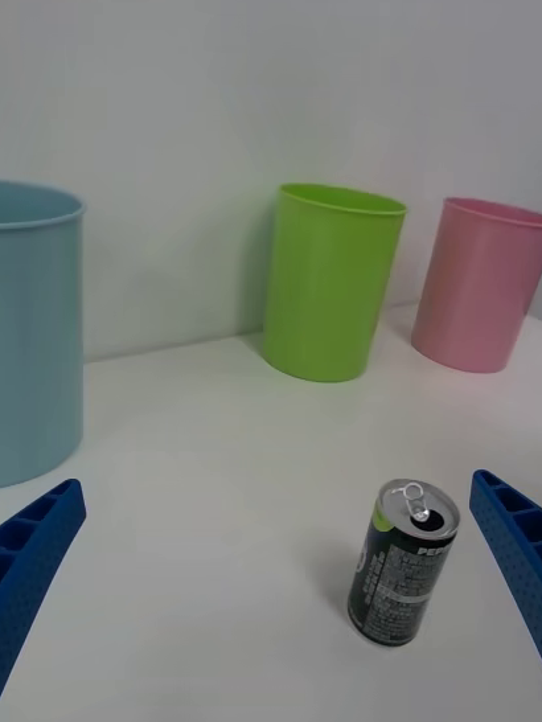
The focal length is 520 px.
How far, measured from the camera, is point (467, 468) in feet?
1.77

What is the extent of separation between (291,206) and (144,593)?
1.380 ft

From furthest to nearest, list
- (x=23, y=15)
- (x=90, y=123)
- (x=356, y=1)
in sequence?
(x=356, y=1), (x=90, y=123), (x=23, y=15)

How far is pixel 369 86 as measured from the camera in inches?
27.26

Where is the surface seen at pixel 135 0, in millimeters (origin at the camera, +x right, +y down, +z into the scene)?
(-134, -356, 499)

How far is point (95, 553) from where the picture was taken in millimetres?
392

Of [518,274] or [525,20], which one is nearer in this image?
[518,274]

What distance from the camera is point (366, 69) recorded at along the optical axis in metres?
0.68

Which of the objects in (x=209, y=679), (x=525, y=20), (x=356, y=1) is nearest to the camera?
(x=209, y=679)

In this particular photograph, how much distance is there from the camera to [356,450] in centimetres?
54.5

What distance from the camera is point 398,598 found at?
331 millimetres

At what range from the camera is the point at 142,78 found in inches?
21.02

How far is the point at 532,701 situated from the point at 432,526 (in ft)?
0.43

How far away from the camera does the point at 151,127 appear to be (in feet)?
1.84

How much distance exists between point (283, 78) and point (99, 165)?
0.25 meters

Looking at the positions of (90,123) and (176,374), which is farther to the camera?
(176,374)

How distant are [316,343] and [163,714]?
16.71 inches

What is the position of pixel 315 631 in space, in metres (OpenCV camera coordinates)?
(0.030, 0.183, 0.357)

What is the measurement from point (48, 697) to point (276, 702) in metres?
0.13

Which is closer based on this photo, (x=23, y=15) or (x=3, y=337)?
(x=3, y=337)

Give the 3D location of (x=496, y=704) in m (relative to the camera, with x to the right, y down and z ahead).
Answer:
(0.141, 0.214, 0.326)

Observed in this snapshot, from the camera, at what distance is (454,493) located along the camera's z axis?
500 mm

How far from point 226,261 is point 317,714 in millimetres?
519
